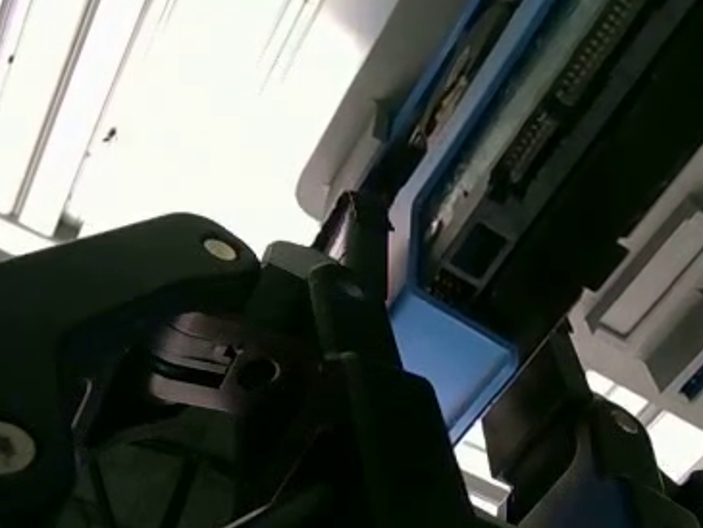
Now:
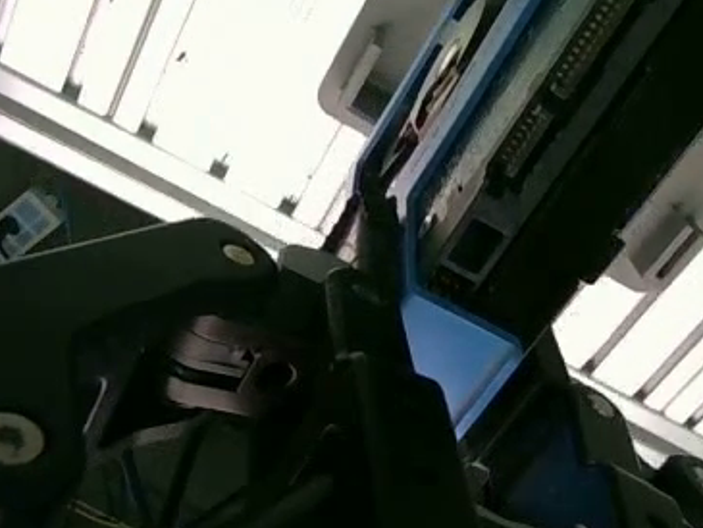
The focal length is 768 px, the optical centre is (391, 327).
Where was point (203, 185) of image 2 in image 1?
hidden
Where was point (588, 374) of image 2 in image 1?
hidden
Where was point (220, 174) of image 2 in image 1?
hidden
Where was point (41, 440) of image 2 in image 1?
on the gripper
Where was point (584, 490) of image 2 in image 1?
on the gripper
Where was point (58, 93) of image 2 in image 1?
out of view
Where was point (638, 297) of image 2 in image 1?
out of view
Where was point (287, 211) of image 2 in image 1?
hidden
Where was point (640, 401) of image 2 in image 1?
out of view
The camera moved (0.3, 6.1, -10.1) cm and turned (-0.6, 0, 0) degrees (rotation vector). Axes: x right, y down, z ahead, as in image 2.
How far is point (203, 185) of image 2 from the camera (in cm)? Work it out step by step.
Same point in image 1: hidden, so can't triangulate
Depth ~ 40.0 cm
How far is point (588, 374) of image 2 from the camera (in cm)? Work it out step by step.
Same point in image 1: hidden, so can't triangulate
Depth ~ 45.8 cm
